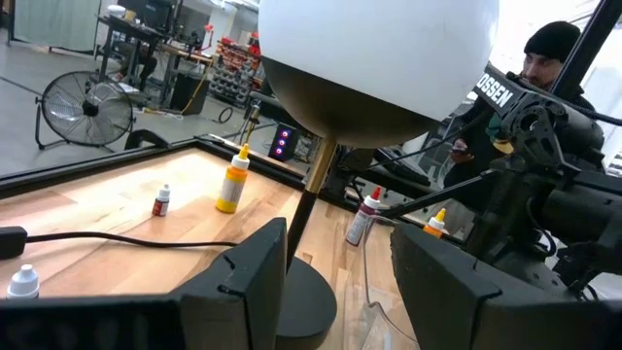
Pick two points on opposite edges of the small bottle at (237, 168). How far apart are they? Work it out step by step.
Real size ≈ 13.0 cm
Endpoints: (224, 212), (245, 144)
Apparent size = sqrt((245 - 224)^2 + (212 - 144)^2) = 71 px
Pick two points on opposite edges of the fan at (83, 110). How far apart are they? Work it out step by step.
Real size ≈ 48.2 cm
Endpoints: (83, 144), (84, 71)
Apparent size = sqrt((84 - 83)^2 + (144 - 71)^2) = 73 px
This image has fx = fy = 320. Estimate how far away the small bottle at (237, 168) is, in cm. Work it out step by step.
Distance = focal length * real size / apparent size = 320 * 13.0 / 71 = 58.6 cm
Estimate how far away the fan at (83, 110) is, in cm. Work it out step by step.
Distance = focal length * real size / apparent size = 320 * 48.2 / 73 = 211.3 cm
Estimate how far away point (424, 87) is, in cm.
24.3
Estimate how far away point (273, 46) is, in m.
0.266
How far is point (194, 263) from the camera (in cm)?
41.0
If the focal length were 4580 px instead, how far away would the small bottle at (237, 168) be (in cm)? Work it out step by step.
Distance = focal length * real size / apparent size = 4580 * 13.0 / 71 = 838.6 cm
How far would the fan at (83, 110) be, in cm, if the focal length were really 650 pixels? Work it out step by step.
Distance = focal length * real size / apparent size = 650 * 48.2 / 73 = 429.2 cm
